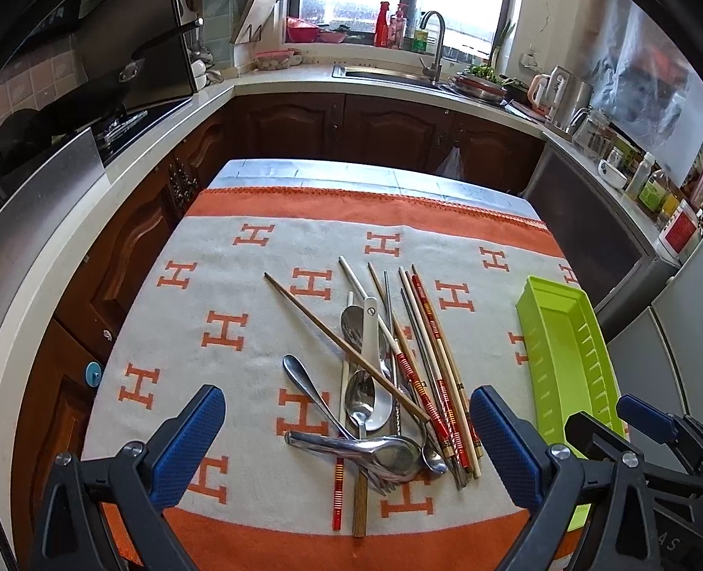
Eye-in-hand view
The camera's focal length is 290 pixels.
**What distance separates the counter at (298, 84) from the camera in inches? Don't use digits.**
twenty-eight inches

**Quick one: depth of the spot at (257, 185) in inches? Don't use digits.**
eighteen inches

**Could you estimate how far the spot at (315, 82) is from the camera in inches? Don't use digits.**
twenty-eight inches

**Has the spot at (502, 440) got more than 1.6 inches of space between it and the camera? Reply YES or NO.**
YES

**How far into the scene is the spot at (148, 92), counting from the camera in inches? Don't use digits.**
twenty-three inches

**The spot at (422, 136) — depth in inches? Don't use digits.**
thirty-five inches

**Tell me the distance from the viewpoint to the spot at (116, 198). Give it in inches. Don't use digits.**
twelve inches

